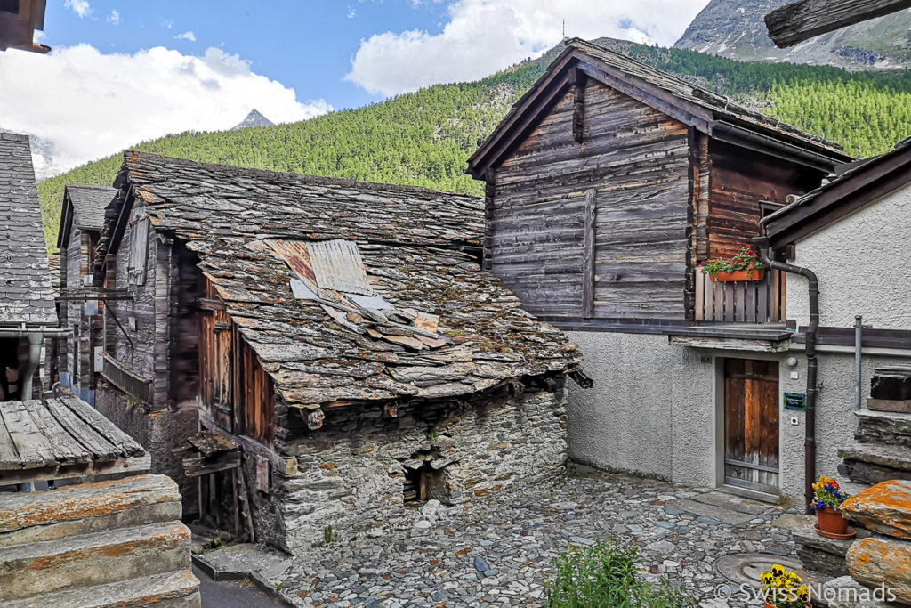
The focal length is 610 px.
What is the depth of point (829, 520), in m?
5.844
